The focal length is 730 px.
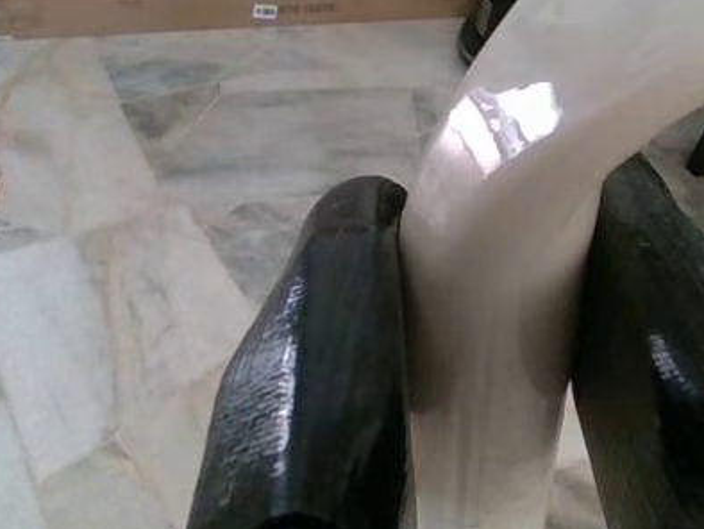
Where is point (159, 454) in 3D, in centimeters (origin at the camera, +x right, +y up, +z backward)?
(-22.1, -21.9, -86.2)

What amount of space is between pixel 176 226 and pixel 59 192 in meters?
0.197

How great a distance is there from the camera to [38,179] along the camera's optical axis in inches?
45.35

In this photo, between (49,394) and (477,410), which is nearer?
(477,410)

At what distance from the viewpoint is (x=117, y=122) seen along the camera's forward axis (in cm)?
126.9

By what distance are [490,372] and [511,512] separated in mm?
36

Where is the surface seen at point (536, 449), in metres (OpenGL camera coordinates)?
(0.025, -0.024, -0.095)

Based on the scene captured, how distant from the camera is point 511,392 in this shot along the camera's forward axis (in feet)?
0.268

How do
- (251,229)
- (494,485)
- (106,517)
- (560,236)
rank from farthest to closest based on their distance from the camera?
(251,229), (106,517), (494,485), (560,236)

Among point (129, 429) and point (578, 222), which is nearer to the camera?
point (578, 222)

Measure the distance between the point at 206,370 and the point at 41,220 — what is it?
14.73 inches

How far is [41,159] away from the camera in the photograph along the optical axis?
1185mm

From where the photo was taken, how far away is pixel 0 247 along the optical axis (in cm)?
105.2

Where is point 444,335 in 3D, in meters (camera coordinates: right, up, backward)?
(0.010, -0.007, -0.077)

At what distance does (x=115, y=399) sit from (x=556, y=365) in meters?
0.891

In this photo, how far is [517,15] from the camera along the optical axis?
0.070 meters

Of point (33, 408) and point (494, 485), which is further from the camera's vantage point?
point (33, 408)

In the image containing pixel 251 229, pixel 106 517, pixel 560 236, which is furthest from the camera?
pixel 251 229

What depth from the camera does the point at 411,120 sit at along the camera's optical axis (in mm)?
1348

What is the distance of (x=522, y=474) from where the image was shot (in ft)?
0.320

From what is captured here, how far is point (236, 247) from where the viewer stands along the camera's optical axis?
3.575 feet

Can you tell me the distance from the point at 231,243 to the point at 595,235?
3.424 feet

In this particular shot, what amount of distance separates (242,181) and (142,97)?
29.6cm
